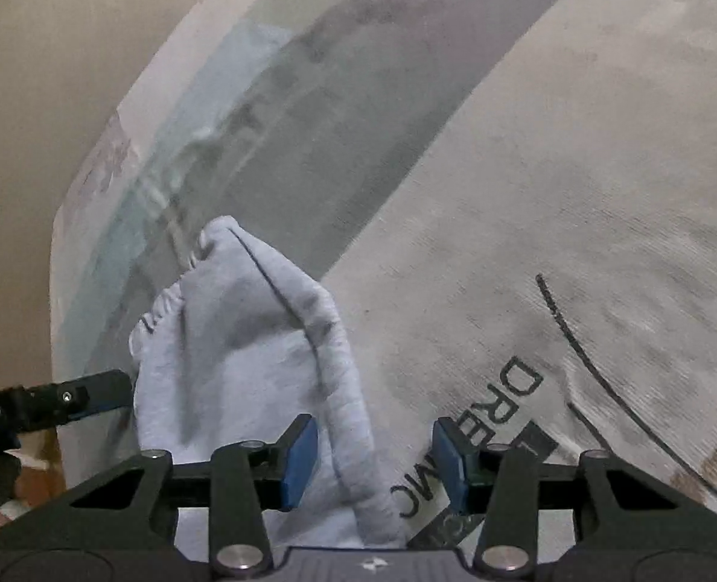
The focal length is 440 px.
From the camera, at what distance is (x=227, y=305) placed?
0.25 meters

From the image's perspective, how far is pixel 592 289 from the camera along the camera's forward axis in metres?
0.14

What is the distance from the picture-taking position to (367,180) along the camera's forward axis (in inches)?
8.97

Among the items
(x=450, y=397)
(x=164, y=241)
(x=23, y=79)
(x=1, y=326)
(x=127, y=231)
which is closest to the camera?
(x=450, y=397)

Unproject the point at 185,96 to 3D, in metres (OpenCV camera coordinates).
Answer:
(-0.205, -0.233, 0.479)

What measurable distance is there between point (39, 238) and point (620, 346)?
1.54m

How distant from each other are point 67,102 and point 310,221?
4.251 feet

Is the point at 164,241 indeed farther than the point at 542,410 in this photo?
Yes

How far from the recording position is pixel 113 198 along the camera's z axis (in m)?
0.53

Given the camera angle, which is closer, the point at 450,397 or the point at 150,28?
the point at 450,397

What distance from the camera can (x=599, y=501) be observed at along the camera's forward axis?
2.54 inches

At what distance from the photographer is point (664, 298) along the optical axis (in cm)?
12.5

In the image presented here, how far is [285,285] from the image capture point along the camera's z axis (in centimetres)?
23.4

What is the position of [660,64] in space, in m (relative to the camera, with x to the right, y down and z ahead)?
(0.127, -0.101, 0.145)

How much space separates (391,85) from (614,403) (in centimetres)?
20.4

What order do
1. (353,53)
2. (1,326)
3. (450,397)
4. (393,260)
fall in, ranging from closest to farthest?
1. (450,397)
2. (393,260)
3. (353,53)
4. (1,326)

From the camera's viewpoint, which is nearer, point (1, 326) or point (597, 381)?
point (597, 381)

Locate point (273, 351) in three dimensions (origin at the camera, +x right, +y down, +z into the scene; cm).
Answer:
(-4.2, 3.0, 22.2)

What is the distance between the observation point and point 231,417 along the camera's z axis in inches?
8.31

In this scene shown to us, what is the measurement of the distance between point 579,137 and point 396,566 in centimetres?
17.0

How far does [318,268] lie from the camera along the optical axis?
229mm

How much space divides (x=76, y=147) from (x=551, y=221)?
143.2 centimetres

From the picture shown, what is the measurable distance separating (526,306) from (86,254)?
581 millimetres
